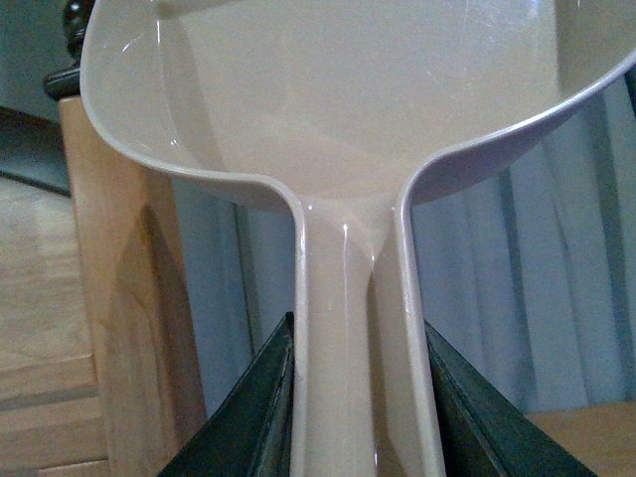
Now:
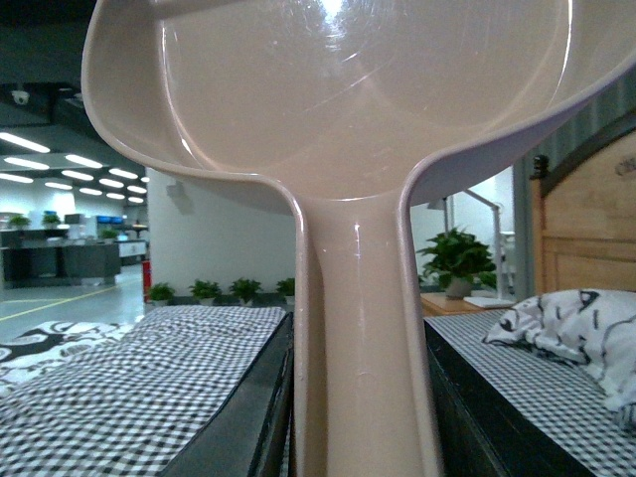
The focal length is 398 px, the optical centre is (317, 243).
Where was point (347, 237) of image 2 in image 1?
moved
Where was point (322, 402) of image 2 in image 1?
moved
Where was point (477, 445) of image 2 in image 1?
on the gripper
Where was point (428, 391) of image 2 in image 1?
on the gripper
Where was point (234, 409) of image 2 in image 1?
on the gripper
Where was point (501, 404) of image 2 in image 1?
on the gripper
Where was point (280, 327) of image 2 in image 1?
on the gripper
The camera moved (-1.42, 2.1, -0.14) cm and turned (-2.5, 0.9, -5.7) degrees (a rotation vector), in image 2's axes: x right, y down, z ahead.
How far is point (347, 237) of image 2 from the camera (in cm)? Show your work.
Match in image 1: it moved, so can't triangulate
Depth by eye ~ 10.0 cm
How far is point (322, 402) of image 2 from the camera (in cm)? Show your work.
Match in image 1: it moved, so can't triangulate
Depth by eye ~ 8.1 cm
